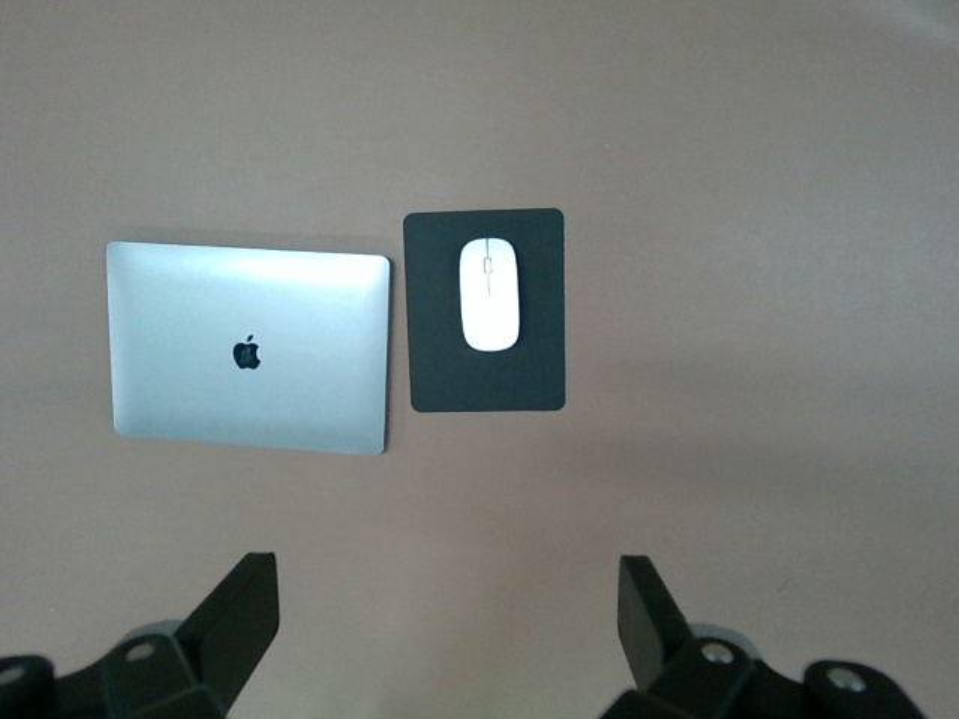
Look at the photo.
[request] If the image were flipped vertically, which would be further left, the silver laptop or the mouse?
[reply] The silver laptop
[request] To tow the silver laptop closer to the centre of the photo, which side of it should the rope be tied to, right or left?
[reply] Right
[request] Which of the silver laptop or the mouse would leave less free room in a box after being packed?
[reply] The silver laptop
[request] If the arm's fingers were set just wide enough for the silver laptop, would they be too wide for the mouse?
[reply] Yes
